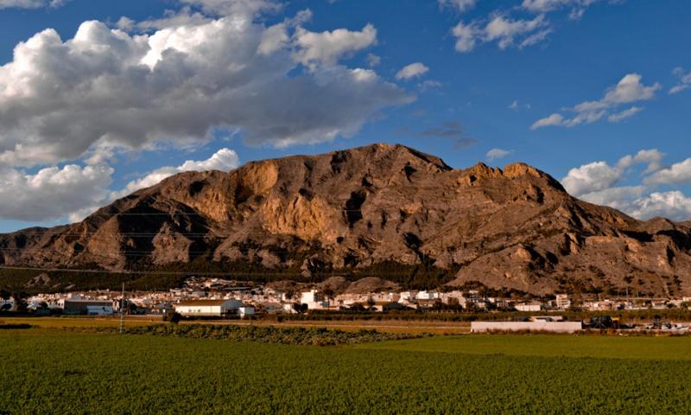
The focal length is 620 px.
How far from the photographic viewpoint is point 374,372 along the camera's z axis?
40.7 metres

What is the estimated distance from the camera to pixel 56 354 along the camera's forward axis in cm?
5300

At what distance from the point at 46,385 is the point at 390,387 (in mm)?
18990

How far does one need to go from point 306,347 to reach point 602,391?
1507 inches

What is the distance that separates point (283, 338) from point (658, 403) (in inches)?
2134

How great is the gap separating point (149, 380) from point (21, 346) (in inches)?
1338

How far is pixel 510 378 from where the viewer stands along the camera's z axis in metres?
37.4

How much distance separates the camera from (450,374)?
38.9 meters

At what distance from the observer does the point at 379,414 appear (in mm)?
25719

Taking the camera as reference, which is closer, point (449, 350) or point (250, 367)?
point (250, 367)

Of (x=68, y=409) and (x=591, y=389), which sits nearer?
(x=68, y=409)

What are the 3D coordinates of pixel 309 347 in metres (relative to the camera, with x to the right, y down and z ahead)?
(-3.72, 14.59, 64.06)

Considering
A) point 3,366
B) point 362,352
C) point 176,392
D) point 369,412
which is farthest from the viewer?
point 362,352

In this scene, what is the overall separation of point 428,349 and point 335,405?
114 feet

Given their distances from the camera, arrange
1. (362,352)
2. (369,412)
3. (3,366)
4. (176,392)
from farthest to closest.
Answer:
(362,352)
(3,366)
(176,392)
(369,412)

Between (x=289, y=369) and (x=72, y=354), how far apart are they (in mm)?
22344

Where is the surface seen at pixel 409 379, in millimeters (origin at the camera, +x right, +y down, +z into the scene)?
(3833, 10263, 36719)

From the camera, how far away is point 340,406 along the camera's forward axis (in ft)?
90.5

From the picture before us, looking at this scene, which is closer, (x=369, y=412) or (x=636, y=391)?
(x=369, y=412)

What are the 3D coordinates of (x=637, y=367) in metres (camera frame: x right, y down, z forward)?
(20.29, 11.06, 42.78)

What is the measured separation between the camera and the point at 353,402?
28.7 meters

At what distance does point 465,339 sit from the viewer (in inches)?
2968

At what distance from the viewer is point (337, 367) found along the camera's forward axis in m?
43.2
